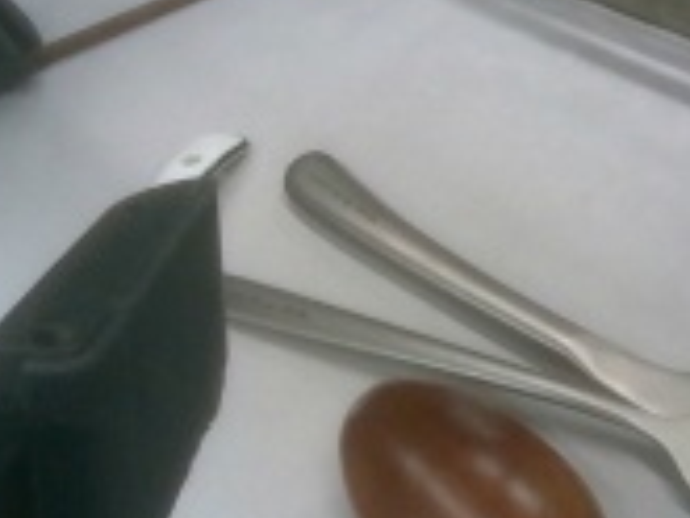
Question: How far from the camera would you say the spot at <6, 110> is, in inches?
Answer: 13.2 in.

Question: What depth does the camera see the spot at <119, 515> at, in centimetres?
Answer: 7.5 cm.

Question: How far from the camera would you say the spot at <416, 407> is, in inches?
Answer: 7.8 in.

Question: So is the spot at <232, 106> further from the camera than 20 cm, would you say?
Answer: Yes.

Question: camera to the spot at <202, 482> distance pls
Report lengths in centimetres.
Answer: 22.4 cm.

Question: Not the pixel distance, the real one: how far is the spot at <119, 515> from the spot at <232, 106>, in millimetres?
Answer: 242 mm.

